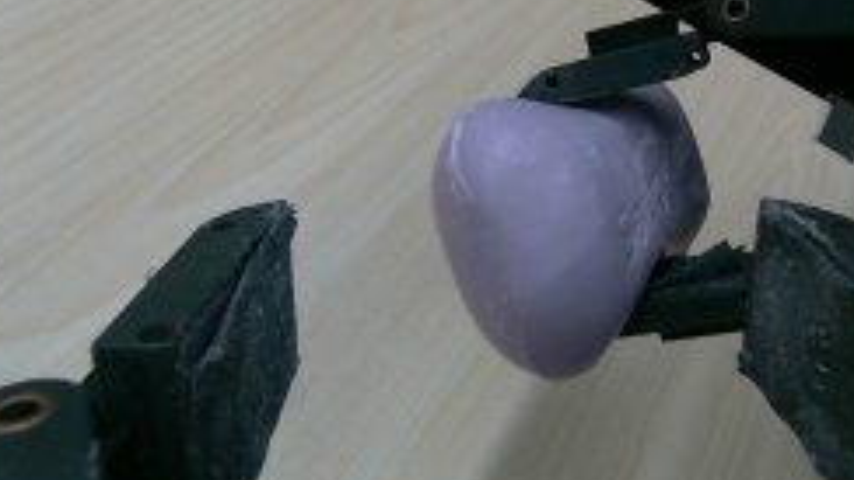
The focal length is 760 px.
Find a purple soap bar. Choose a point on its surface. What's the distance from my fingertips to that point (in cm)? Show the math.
Where the fingertips would meet: at (530, 246), depth ≈ 11.4 cm
Purple soap bar: at (572, 187), depth ≈ 13.0 cm
Ahead = object depth - fingertip depth = 13.0 - 11.4 = 1.6 cm
Right of the fingertips ≈ 0.9 cm
Down from the fingertips ≈ -0.9 cm
Straight-line distance = √(ahead² + right² + down²) = √(1.6² + 0.9² + (-0.9)²) = 2.0 cm
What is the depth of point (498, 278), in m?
0.127
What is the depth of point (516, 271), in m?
0.126
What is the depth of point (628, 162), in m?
0.144
